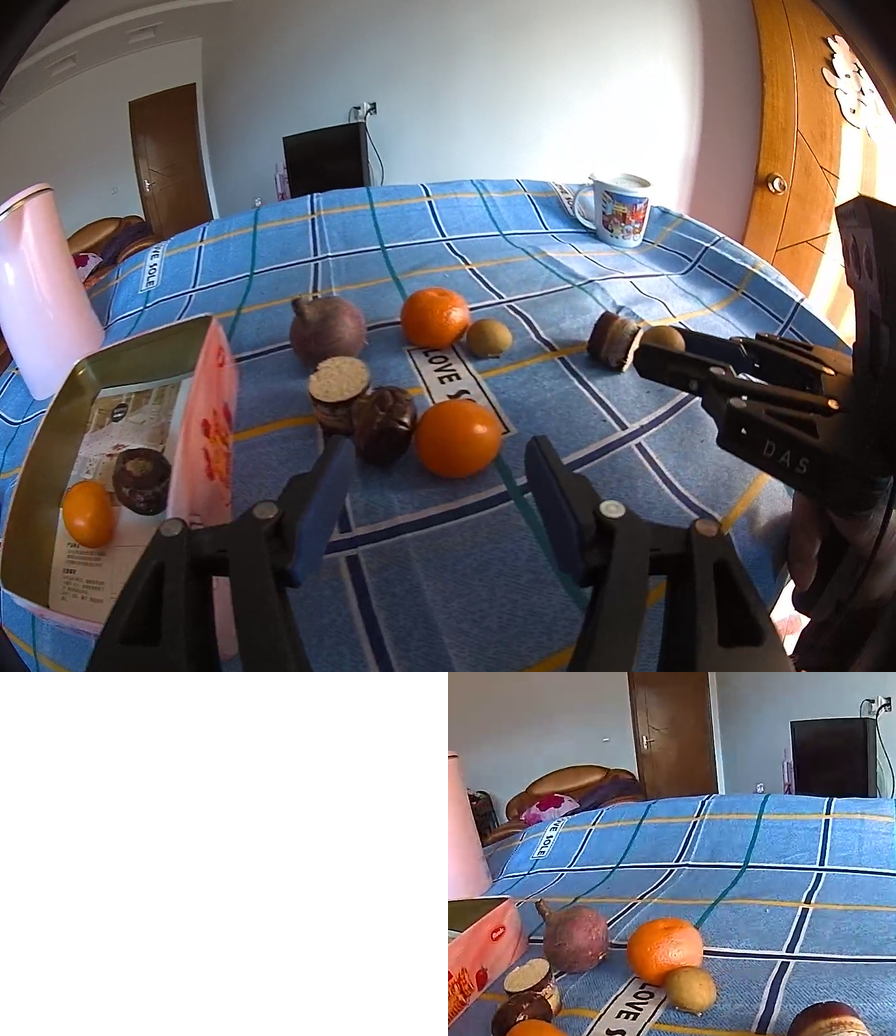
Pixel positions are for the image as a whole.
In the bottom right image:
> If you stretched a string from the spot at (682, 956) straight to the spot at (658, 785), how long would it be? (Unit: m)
About 4.425 m.
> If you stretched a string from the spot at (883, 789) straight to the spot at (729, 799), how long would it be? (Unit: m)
About 1.404 m.
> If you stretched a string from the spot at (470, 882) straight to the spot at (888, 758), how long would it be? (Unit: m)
About 1.665 m.
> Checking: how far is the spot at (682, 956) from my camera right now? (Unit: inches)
About 8.9 in.
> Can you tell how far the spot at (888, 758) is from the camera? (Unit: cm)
About 156.0 cm.
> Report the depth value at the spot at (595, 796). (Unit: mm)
About 3747 mm.
